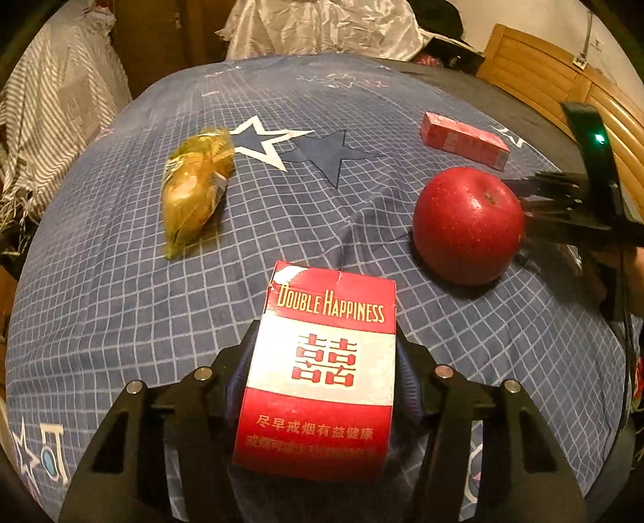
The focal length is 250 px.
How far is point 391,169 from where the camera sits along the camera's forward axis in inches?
8.36

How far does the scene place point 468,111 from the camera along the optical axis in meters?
0.428

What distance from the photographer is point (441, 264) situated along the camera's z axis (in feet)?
0.422

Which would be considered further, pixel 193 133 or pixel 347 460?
pixel 193 133

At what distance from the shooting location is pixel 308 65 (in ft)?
1.796

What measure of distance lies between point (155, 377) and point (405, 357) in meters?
0.116

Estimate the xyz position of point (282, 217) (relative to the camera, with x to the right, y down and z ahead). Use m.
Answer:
(-0.028, -0.034, 0.162)

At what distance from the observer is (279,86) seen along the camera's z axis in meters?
0.374

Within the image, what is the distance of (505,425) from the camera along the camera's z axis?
1.73 inches

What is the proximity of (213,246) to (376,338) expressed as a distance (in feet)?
0.368

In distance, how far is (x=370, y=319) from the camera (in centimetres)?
9.2

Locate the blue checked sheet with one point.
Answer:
[101, 306]

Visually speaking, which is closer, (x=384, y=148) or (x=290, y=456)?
(x=290, y=456)

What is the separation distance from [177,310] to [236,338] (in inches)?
1.57

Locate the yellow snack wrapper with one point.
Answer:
[197, 189]

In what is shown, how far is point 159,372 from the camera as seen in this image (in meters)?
0.096

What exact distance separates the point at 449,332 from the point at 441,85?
881mm

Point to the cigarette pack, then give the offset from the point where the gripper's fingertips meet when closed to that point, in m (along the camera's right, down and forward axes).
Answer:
(322, 370), offset (0.000, 0.000, -0.051)

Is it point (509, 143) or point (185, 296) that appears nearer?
point (185, 296)

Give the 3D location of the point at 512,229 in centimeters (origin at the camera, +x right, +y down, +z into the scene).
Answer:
(10.5, -2.1, 10.8)
